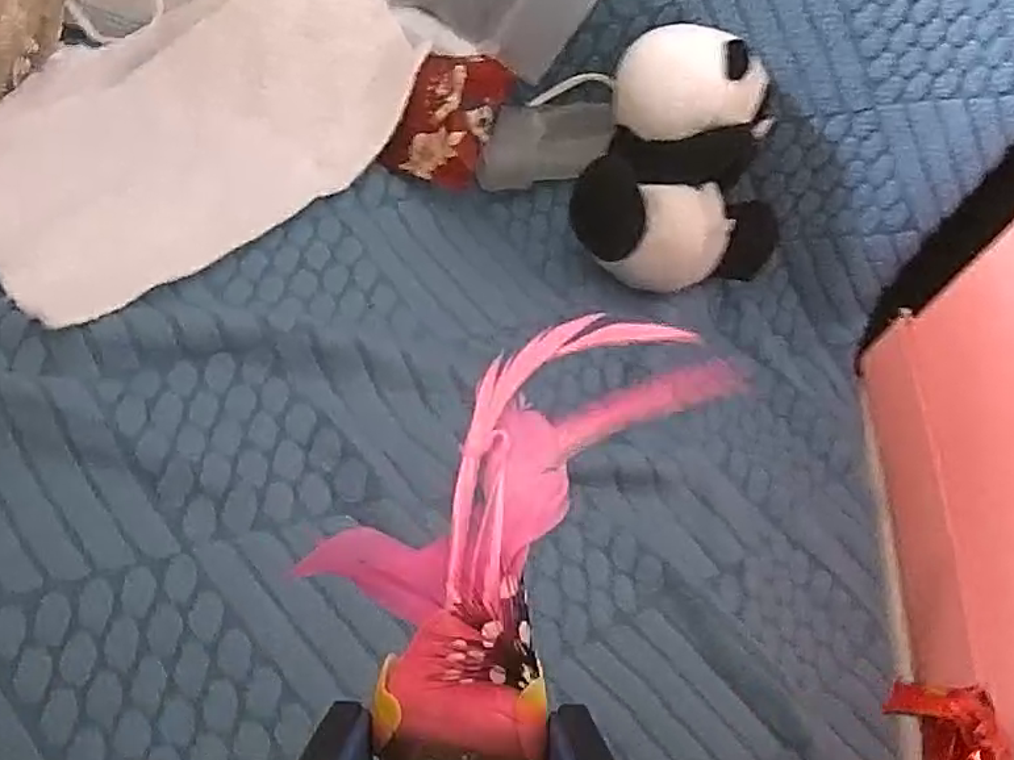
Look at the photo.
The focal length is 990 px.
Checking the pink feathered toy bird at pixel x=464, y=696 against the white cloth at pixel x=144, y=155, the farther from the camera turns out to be the white cloth.
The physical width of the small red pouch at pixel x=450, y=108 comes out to 3.1 cm.
